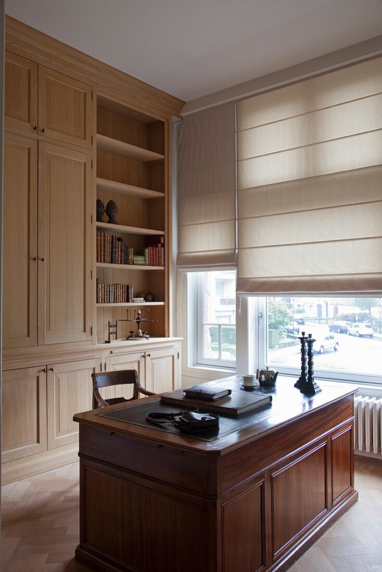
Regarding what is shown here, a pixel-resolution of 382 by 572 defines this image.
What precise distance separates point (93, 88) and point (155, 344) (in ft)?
8.00

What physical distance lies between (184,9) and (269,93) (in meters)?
1.30

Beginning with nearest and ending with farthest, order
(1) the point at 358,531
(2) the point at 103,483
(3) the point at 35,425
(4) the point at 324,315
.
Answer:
(2) the point at 103,483 < (1) the point at 358,531 < (3) the point at 35,425 < (4) the point at 324,315

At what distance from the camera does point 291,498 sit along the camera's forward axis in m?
2.34

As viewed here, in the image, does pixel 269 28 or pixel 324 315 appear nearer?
pixel 269 28

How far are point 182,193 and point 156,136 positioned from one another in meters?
0.69

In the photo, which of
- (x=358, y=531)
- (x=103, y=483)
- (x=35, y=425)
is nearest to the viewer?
(x=103, y=483)

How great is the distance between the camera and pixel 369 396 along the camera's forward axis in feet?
12.7

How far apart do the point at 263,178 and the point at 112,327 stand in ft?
6.86

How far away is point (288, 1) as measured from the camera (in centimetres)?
315

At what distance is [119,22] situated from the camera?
11.2 feet

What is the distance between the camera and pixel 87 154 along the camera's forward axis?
13.0 feet

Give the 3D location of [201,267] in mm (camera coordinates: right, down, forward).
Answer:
(108, -196, 4793)

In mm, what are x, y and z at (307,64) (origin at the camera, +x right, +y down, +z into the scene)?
(1033, -1967, 4008)

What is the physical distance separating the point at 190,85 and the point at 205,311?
2362 mm

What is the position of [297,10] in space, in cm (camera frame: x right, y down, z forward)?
(77, -199, 326)

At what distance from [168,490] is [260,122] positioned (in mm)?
3510

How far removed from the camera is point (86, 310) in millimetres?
3934

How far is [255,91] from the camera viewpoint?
437 cm

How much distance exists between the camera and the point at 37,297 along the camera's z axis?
3566mm

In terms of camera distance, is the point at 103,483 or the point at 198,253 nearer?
the point at 103,483

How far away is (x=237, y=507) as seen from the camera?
6.40ft
